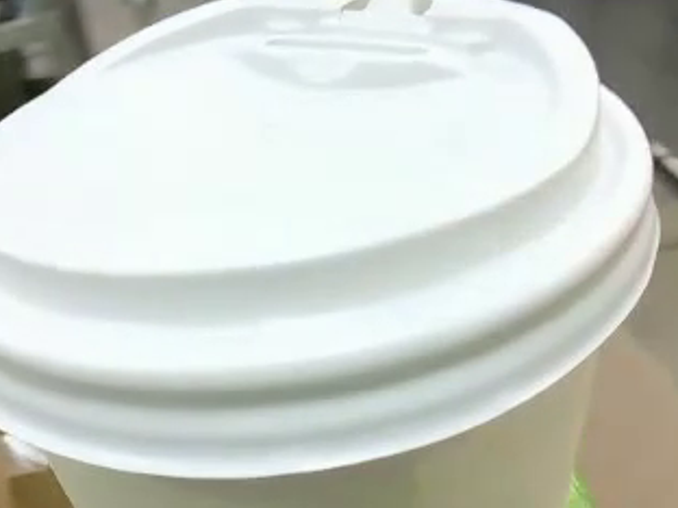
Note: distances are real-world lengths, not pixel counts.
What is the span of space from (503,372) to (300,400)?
0.054 feet

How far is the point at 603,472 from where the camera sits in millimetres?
478

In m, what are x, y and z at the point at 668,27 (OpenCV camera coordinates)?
(1.515, -1.038, 3.322)

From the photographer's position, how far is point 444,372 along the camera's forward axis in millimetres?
61

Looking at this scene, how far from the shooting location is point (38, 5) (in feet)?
6.498

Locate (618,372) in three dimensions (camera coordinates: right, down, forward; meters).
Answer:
(0.203, 0.085, 0.546)

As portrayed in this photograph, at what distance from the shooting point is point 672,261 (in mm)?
2044

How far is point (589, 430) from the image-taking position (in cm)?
50.8

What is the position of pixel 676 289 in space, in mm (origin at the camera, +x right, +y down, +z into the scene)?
(887, 90, 1951)

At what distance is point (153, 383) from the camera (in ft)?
0.194

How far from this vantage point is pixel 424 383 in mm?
61

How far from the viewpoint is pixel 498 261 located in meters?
0.063

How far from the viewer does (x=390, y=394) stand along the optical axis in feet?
0.198
